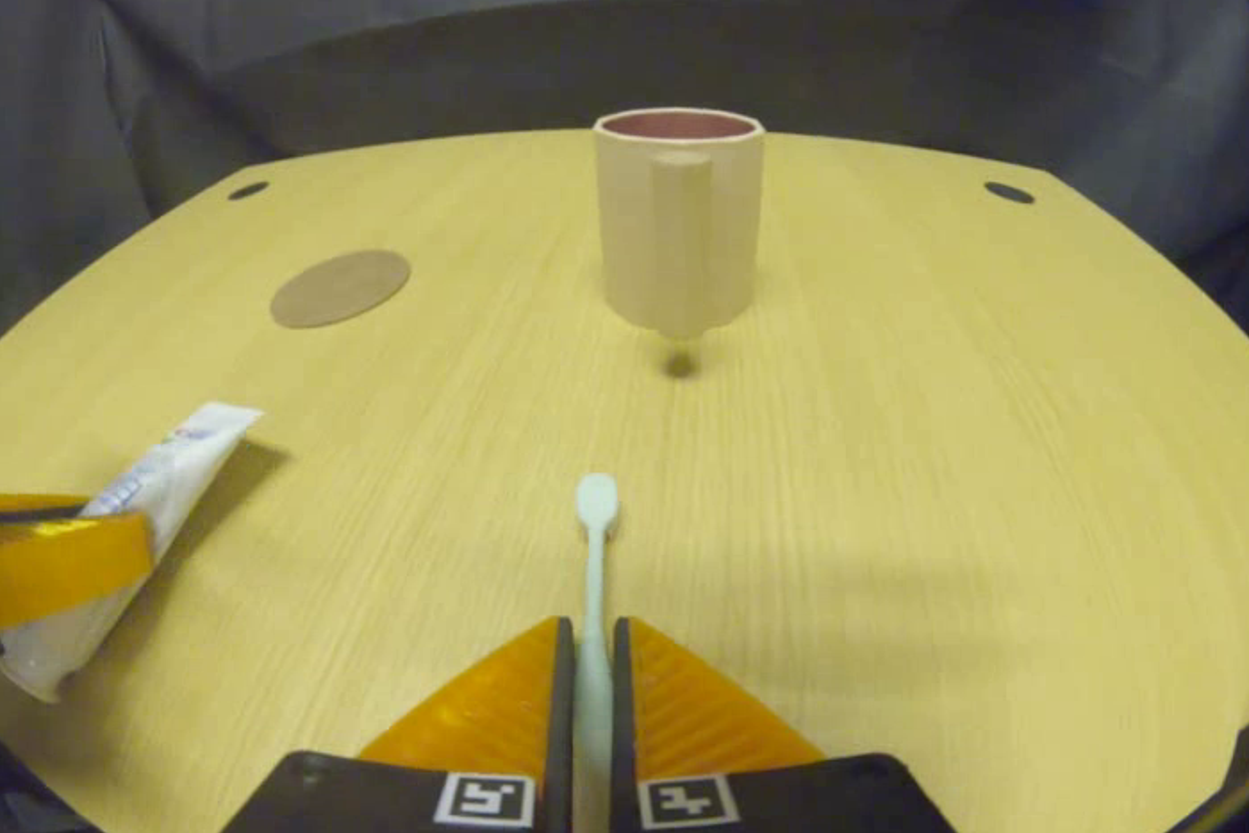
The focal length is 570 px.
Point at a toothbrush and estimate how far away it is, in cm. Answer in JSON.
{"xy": [596, 569], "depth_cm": 16.4}
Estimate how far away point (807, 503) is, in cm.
18.7
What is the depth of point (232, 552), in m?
0.181
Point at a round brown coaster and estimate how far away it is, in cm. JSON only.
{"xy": [341, 289], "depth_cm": 33.0}
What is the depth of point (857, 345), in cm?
25.3
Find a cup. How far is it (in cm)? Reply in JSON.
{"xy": [677, 223], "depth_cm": 20.2}
